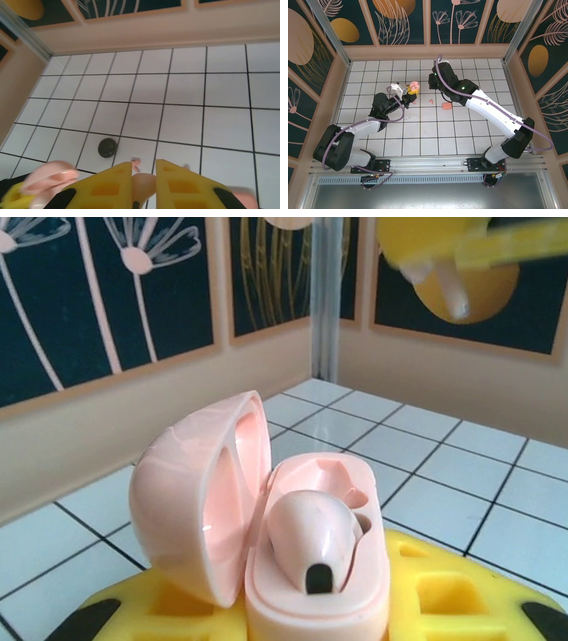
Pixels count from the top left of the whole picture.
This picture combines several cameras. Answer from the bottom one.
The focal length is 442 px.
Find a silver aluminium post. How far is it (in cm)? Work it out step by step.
Location: (326, 236)
Edge pixels: (311, 252), (342, 253)
Size in pixels = √((342 - 311)² + (253 - 252)²) = 31 px
Physical size ≈ 5.8 cm
Depth = focal length × physical size / size in pixels = 442 × 5.8 / 31 = 82.7 cm
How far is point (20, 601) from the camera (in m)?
0.37
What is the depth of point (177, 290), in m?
0.60
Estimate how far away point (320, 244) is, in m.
0.82
